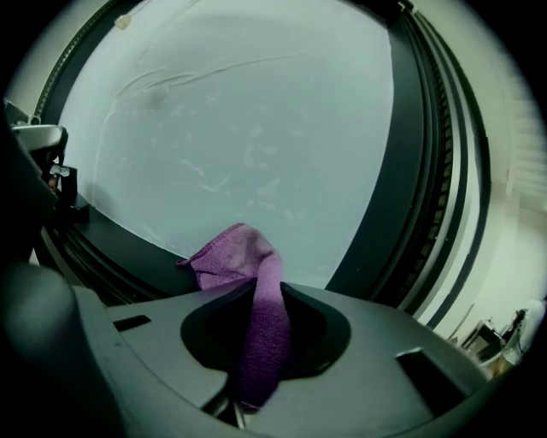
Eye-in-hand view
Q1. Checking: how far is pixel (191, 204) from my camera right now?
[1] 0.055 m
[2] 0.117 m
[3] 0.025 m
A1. 2

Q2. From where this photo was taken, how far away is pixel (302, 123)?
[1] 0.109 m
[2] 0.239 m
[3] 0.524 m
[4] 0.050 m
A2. 1

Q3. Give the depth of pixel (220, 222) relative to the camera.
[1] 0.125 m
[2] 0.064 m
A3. 1

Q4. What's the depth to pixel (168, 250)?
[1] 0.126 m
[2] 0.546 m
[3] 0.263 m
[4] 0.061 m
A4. 1

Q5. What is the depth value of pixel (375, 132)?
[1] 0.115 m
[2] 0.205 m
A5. 1

